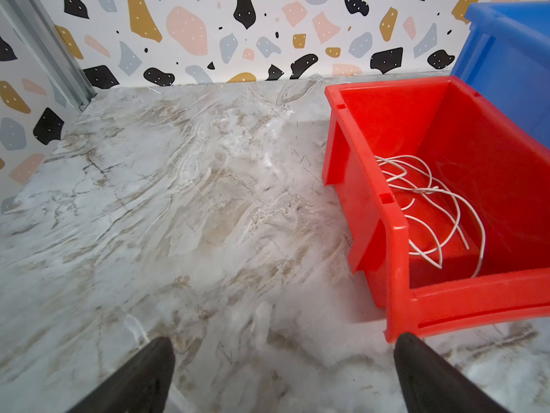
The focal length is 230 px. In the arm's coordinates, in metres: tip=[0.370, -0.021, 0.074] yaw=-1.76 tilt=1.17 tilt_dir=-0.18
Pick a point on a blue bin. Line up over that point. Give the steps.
Blue bin: at (538, 59)
Where the gripper would land: (285, 372)
Error right in the image ≈ 0.176 m
Error up in the image ≈ 0.156 m
Image right, in the arm's axes = (cos(yaw), sin(yaw)) = (cos(-1.76), sin(-1.76)) = (-0.188, -0.982)
Image up, in the arm's axes = (-sin(yaw), cos(yaw)) = (0.982, -0.188)
Move = error right · image right + error up · image up = 0.176 · (-0.188, -0.982) + 0.156 · (0.982, -0.188) = (0.120, -0.202) m
New position = tip + move = (0.370, -0.021) + (0.120, -0.202) = (0.490, -0.223) m
Distance to move = √(0.120² + (-0.202)²) = 0.235 m
Lined up before moving (within 0.02 m)? 0.235 ≥ 0.02, so no
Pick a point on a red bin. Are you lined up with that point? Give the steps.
Red bin: at (540, 207)
Where the gripper would land: (285, 372)
Error right in the image ≈ 0.159 m
Error up in the image ≈ 0.072 m
Image right, in the arm's axes = (cos(yaw), sin(yaw)) = (cos(-1.76), sin(-1.76)) = (-0.188, -0.982)
Image up, in the arm's axes = (-sin(yaw), cos(yaw)) = (0.982, -0.188)
Move = error right · image right + error up · image up = 0.159 · (-0.188, -0.982) + 0.072 · (0.982, -0.188) = (0.041, -0.170) m
New position = tip + move = (0.370, -0.021) + (0.041, -0.170) = (0.411, -0.191) m
Distance to move = √(0.041² + (-0.170)²) = 0.175 m
Lined up (within 0.02 m)? 0.175 ≥ 0.02, so no
